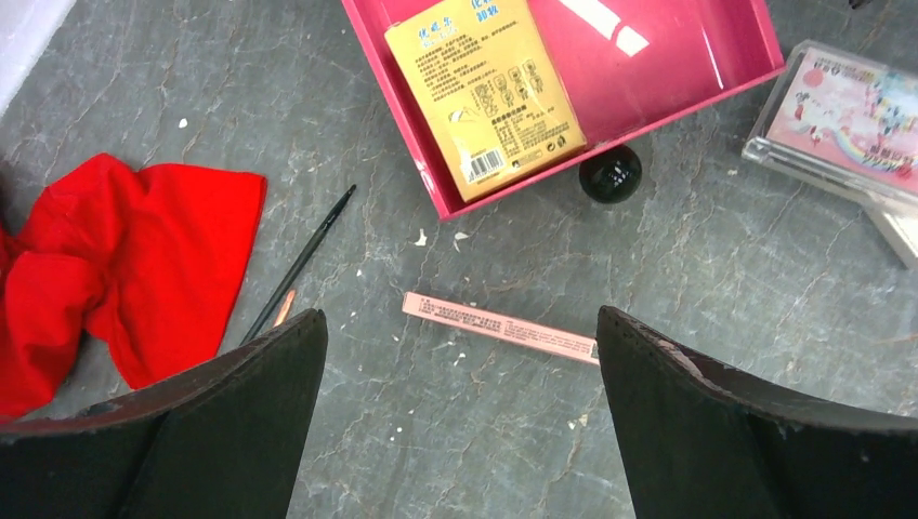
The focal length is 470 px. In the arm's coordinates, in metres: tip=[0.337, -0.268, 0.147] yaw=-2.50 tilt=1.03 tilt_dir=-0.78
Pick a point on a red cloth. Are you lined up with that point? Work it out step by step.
Red cloth: pixel (126, 258)
Where the gripper would land if lowered straight down: (511, 319)
Gap right in the picture ≈ -0.274 m
Gap up in the picture ≈ 0.045 m
Picture right, in the arm's axes = (cos(yaw), sin(yaw)) = (cos(-2.50), sin(-2.50)) = (-0.801, -0.598)
Picture up, in the arm's axes = (-sin(yaw), cos(yaw)) = (0.598, -0.801)
Move = gap right × picture right + gap up × picture up = -0.274 × (-0.801, -0.598) + 0.045 × (0.598, -0.801) = (0.246, 0.128) m
Goal = tip + move = (0.337, -0.268) + (0.246, 0.128) = (0.583, -0.140) m
Distance to move = √(0.246² + 0.128²) = 0.277 m
Lined up (within 0.02 m)? 0.277 ≥ 0.02, so no
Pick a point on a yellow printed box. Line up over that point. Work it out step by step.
Yellow printed box: pixel (470, 54)
Where the gripper would land if lowered straight down: (511, 319)
Gap right in the picture ≈ -0.008 m
Gap up in the picture ≈ 0.123 m
Picture right, in the arm's axes = (cos(yaw), sin(yaw)) = (cos(-2.50), sin(-2.50)) = (-0.801, -0.598)
Picture up, in the arm's axes = (-sin(yaw), cos(yaw)) = (0.598, -0.801)
Move = gap right × picture right + gap up × picture up = -0.008 × (-0.801, -0.598) + 0.123 × (0.598, -0.801) = (0.080, -0.094) m
Goal = tip + move = (0.337, -0.268) + (0.080, -0.094) = (0.417, -0.362) m
Distance to move = √(0.080² + (-0.094)²) = 0.123 m
Lined up to begin with (within 0.02 m)? 0.123 ≥ 0.02, so no
